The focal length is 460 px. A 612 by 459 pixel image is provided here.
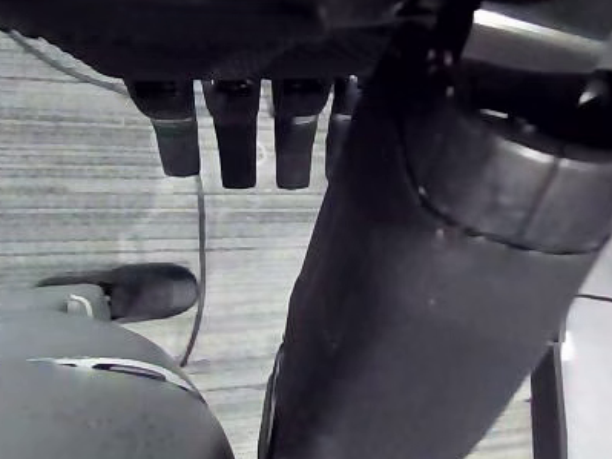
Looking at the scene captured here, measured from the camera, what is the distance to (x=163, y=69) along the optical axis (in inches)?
2.95

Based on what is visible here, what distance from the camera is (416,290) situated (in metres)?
0.054

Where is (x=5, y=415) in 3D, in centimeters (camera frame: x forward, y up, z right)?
(12.0, -4.8, -7.7)

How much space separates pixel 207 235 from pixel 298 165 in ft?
1.482

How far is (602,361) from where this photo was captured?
0.636 meters

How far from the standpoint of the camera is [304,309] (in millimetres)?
68

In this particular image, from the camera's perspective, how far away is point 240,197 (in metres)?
0.612

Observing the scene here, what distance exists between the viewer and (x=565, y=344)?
0.700 m

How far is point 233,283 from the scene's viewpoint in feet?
2.000

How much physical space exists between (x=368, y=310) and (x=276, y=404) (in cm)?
3.0

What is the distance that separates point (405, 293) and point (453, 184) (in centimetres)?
1.4

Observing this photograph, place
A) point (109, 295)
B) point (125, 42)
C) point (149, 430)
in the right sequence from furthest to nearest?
point (109, 295) > point (149, 430) > point (125, 42)

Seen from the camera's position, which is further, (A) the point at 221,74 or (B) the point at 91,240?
(B) the point at 91,240

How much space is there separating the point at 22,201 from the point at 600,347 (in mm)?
763

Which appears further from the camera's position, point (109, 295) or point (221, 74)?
point (109, 295)

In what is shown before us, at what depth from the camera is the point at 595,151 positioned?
0.044 m

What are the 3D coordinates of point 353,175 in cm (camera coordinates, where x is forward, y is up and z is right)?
(5.6, 0.7, 0.6)

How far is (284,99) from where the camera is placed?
0.418 feet

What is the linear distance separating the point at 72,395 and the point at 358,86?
4.62 inches

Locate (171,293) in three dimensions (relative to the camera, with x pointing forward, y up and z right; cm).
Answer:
(55.5, -7.7, -16.1)

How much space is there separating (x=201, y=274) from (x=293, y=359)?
542 millimetres

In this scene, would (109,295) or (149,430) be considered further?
(109,295)

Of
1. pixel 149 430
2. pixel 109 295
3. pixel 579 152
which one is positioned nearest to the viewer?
pixel 579 152
